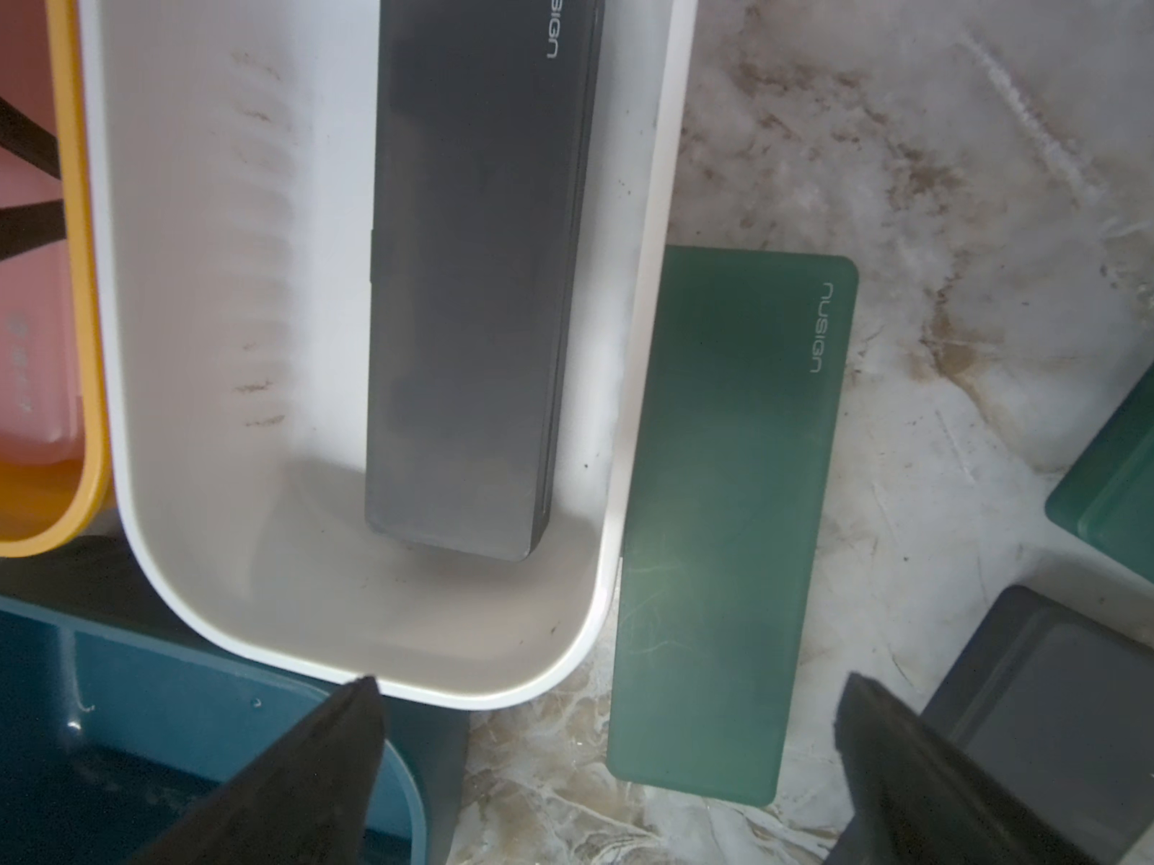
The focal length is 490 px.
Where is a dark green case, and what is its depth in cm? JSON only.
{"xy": [754, 313], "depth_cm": 16.0}
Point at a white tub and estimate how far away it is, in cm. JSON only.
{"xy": [230, 91], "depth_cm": 16.6}
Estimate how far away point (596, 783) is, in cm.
23.2
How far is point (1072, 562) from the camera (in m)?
0.19
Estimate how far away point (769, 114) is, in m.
0.17
